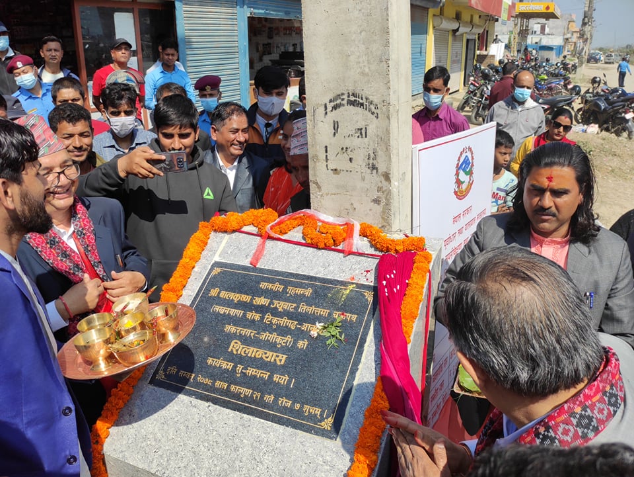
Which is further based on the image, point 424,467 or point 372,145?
point 372,145

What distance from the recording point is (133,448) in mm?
2027

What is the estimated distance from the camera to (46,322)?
1695mm

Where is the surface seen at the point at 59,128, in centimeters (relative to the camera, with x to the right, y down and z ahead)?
(-171, -73, 321)

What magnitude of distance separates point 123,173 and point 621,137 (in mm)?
13334

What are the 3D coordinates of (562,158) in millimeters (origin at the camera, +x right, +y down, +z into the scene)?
(1076, -350, 2129)

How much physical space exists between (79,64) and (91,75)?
34 centimetres

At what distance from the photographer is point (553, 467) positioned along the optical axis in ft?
2.23

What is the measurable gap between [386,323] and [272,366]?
1.74 ft

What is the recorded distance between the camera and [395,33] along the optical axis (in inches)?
90.2

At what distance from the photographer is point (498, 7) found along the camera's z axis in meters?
24.5

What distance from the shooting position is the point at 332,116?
2506 millimetres

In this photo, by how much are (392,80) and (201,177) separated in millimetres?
1322

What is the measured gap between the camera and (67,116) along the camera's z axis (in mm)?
3207

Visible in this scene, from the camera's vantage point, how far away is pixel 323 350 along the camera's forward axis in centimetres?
209

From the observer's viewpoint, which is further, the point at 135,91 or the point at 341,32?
the point at 135,91

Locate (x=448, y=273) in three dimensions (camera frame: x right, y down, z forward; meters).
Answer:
(0.64, 0.17, 2.34)

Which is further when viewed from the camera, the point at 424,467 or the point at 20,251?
the point at 20,251

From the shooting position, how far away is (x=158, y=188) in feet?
9.61

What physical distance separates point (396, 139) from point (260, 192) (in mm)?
1373

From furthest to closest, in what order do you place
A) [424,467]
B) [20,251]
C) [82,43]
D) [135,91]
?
1. [82,43]
2. [135,91]
3. [20,251]
4. [424,467]

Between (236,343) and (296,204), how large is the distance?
44.2 inches

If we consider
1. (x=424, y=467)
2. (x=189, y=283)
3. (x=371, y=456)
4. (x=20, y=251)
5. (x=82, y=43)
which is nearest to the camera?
(x=424, y=467)
